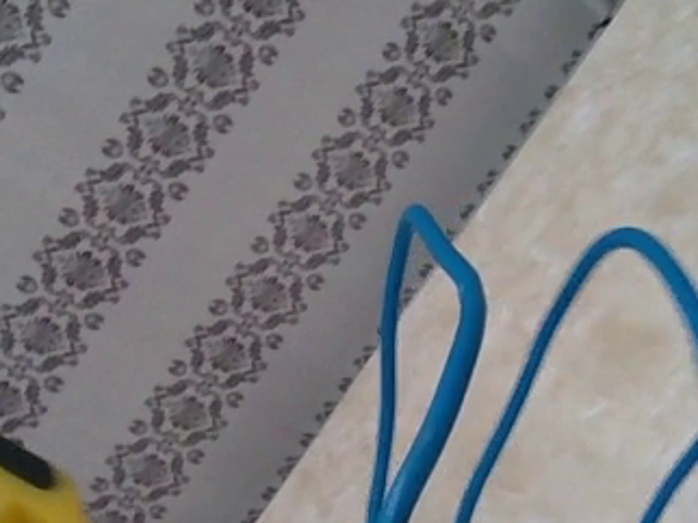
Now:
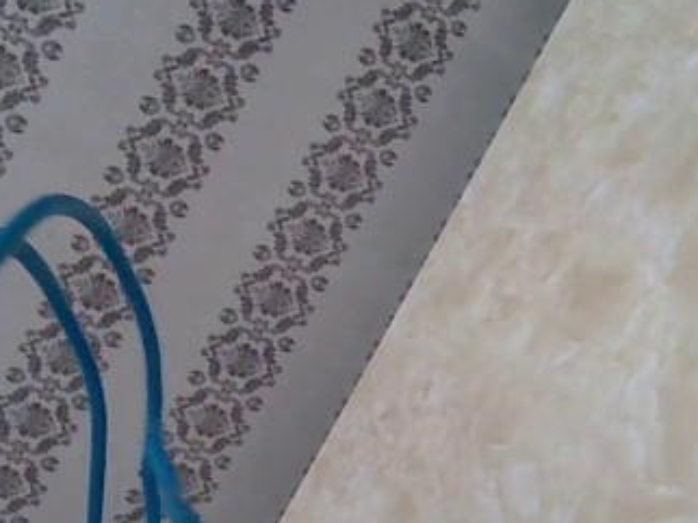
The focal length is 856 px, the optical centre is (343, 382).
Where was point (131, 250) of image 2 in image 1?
[122, 230]
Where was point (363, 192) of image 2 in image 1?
[370, 192]
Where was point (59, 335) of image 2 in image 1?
[37, 312]
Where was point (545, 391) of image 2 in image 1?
[567, 445]
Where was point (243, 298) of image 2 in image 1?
[235, 290]
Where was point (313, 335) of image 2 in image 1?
[302, 334]
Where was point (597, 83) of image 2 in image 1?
[639, 120]
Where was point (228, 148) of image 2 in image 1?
[236, 132]
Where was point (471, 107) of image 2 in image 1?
[490, 116]
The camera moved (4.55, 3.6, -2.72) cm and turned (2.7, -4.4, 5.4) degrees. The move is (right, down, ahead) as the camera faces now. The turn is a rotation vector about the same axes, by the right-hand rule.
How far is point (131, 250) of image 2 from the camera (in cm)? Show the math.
In image 1: (122, 230)
Lens distortion: small
Corrected for the turn = (122, 230) rotated by (-2.7, 4.4, -5.4) degrees = (181, 291)
Disparity in x = 181 - 131 = 50 px
Pixels from centre = 181 - 343 = -162 px
Depth = (focal length × move right - pixels from centre × move ahead) / disparity = (856 × 4.55 - (-162) × (-2.72)) / 50 = (3894.8 - 440.64) / 50 = 3454.16 / 50 = 69.1 cm
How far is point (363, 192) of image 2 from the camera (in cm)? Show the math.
In image 1: (370, 192)
Lens distortion: small
Corrected for the turn = (370, 192) rotated by (-2.7, 4.4, -5.4) degrees = (419, 228)
Disparity in x = 419 - 363 = 56 px
Pixels from centre = 419 - 343 = 76 px
Depth = (focal length × move right - pixels from centre × move ahead) / disparity = (856 × 4.55 - 76 × (-2.72)) / 56 = (3894.8 - (-206.72)) / 56 = 4101.52 / 56 = 73.2 cm
